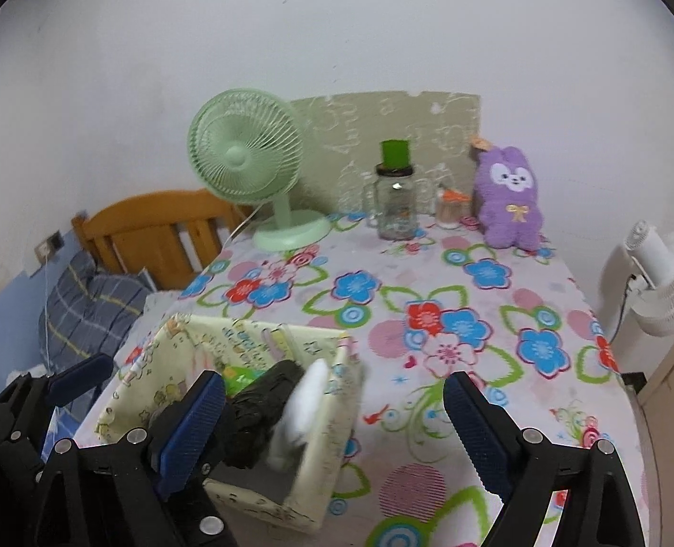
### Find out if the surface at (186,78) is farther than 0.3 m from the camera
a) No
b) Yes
b

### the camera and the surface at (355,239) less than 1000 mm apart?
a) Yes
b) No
a

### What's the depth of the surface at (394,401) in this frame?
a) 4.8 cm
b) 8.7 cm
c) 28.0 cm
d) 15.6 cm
c

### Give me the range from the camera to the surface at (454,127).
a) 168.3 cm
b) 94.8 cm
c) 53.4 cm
c

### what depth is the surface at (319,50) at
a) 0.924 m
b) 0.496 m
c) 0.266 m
b

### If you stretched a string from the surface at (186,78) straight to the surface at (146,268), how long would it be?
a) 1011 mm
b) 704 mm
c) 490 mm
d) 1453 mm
b

